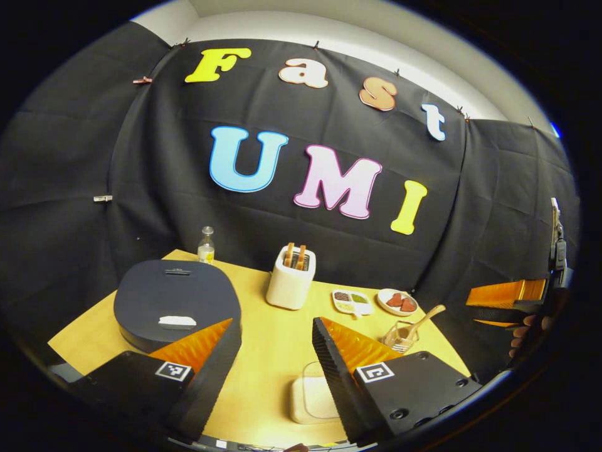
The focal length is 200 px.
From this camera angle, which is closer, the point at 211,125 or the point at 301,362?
the point at 301,362

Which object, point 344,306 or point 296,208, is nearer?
point 344,306

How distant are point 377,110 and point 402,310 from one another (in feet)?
3.30

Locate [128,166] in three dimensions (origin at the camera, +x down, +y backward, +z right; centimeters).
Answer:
(-34.0, -66.8, -82.8)

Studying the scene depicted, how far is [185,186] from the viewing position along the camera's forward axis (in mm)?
770

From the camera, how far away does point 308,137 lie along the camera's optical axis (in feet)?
2.59

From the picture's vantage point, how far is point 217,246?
0.87 metres

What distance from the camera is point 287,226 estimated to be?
2.878 feet

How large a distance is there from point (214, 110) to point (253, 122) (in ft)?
0.67

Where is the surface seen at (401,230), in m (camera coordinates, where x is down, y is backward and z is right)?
(0.022, -0.931, 0.515)

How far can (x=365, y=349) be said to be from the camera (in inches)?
3.67

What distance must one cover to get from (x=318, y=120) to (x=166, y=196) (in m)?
0.79

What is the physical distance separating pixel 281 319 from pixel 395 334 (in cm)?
34.2

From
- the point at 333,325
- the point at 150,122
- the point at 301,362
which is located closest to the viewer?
the point at 333,325

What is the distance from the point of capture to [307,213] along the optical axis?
871 mm

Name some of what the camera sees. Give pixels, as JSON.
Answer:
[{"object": "white button", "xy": [177, 321]}, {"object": "rice cooker", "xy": [172, 294]}, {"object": "holder", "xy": [402, 337]}]

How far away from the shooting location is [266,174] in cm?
81.2

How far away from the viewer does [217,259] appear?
888mm
